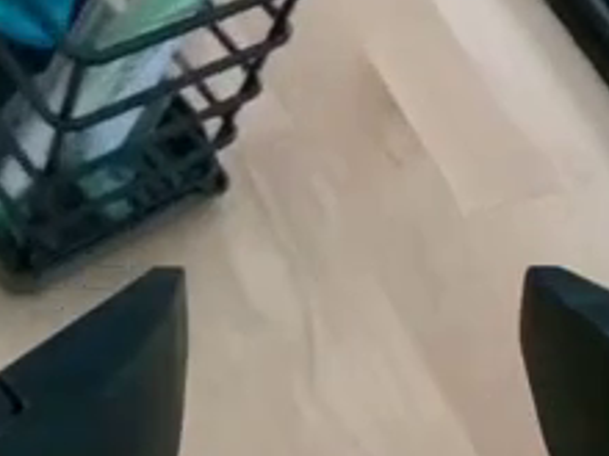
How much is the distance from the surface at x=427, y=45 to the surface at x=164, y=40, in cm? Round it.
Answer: The direct distance between the surface at x=427, y=45 and the surface at x=164, y=40 works out to 20 centimetres.
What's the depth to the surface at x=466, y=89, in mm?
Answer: Measured from the camera, the surface at x=466, y=89 is 360 millimetres away.
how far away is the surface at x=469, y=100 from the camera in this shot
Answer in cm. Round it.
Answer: In camera coordinates, the surface at x=469, y=100 has a depth of 36 centimetres.
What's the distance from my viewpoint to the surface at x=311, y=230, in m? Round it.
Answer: Measured from the camera, the surface at x=311, y=230 is 0.30 metres away.
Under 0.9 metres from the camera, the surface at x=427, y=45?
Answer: Yes.
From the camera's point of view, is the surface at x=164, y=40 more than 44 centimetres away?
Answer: No.
